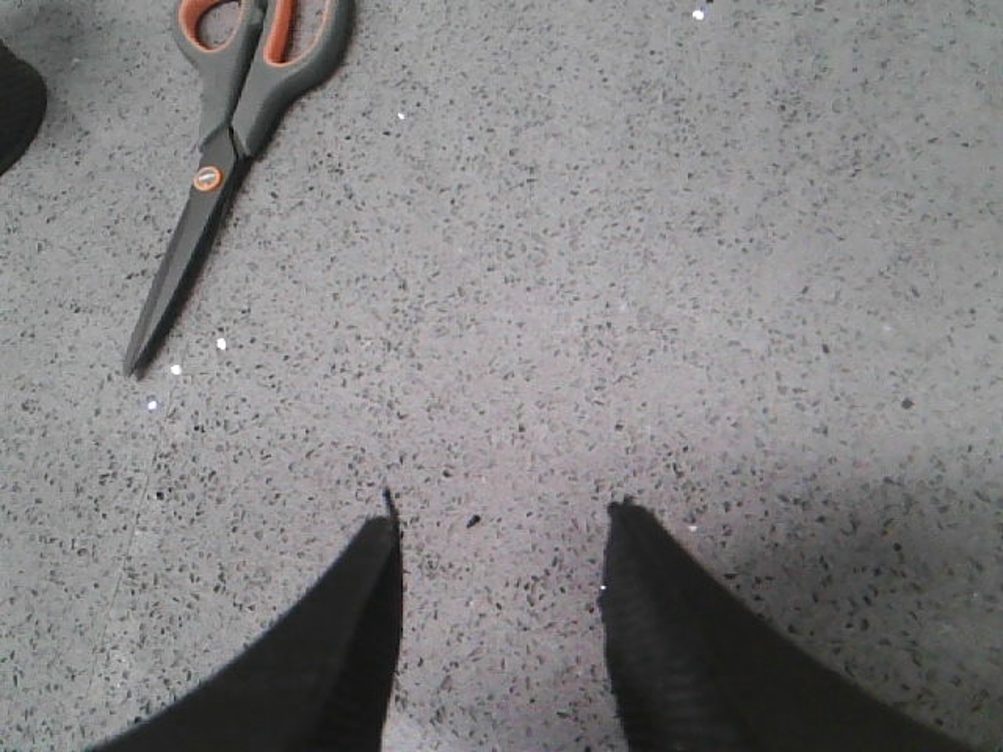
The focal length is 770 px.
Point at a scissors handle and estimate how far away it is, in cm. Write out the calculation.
Location: (276, 82)
Endpoints: (251, 63), (318, 84)
Apparent span = √((318 - 251)² + (84 - 63)²) = 70 px
True span ≈ 2.8 cm
Depth = focal length · true span / apparent span = 770 · 2.8 / 70 = 30.8 cm
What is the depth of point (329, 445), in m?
0.251
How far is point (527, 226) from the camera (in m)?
0.272
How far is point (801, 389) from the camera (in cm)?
23.2
